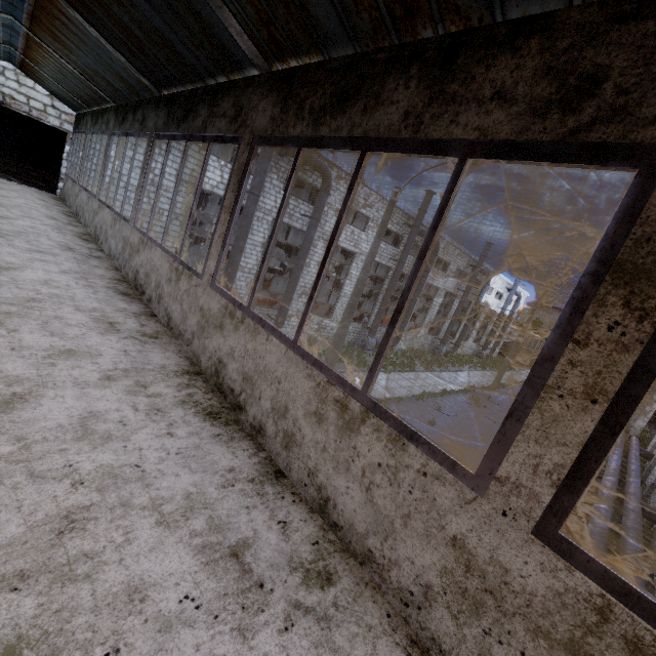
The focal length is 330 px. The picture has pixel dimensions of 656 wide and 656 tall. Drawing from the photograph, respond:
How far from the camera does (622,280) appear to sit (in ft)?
3.98

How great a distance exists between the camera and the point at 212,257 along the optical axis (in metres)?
3.44

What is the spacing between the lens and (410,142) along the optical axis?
1908 millimetres

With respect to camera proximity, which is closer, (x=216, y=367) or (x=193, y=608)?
(x=193, y=608)

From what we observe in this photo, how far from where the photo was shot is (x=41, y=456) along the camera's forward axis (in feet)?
5.90

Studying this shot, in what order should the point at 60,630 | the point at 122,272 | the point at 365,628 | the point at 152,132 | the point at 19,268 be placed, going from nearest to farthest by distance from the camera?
the point at 60,630
the point at 365,628
the point at 19,268
the point at 152,132
the point at 122,272

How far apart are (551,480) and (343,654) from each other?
45.7 inches

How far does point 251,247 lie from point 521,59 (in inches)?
680

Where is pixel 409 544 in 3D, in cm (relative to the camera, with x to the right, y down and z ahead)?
(42, 111, 168)

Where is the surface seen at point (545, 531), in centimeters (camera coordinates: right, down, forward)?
(87, 82, 132)

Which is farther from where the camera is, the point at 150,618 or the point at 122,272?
the point at 122,272

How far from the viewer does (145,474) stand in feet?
6.34

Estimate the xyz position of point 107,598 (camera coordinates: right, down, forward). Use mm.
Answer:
(-883, 1079, 1311)

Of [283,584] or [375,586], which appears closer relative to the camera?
[283,584]

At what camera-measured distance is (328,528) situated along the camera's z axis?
2.04m

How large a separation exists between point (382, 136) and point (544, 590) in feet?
7.88

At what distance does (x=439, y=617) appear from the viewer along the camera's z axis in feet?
5.08

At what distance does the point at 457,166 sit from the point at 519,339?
99.1ft

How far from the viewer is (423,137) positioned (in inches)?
72.6

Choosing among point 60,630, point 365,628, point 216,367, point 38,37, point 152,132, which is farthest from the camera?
point 38,37

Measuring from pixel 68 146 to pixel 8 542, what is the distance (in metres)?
14.8

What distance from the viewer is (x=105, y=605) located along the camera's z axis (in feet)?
4.22

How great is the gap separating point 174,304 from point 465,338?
150 feet
